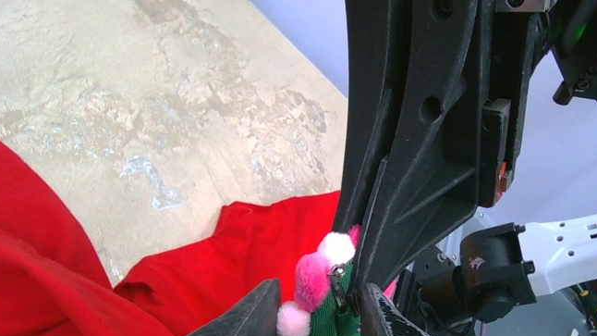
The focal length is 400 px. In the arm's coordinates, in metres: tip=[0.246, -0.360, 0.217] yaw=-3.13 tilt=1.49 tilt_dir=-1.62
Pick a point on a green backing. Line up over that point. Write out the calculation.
Green backing: at (328, 334)
Where the gripper would land: (319, 289)
Error right in the image ≈ 0.009 m
Error up in the image ≈ -0.013 m
Image right, in the arm's axes = (cos(yaw), sin(yaw)) = (cos(-3.13), sin(-3.13)) = (-1.000, -0.012)
Image up, in the arm's axes = (-sin(yaw), cos(yaw)) = (0.012, -1.000)
Move = error right × image right + error up × image up = 0.009 × (-1.000, -0.012) + (-0.013) × (0.012, -1.000) = (-0.009, 0.013) m
New position = tip + move = (0.246, -0.360) + (-0.009, 0.013) = (0.237, -0.347) m
Length of the move = √((-0.009)² + 0.013²) = 0.016 m
Lined up before moving (within 0.02 m)? 0.016 < 0.02, so yes
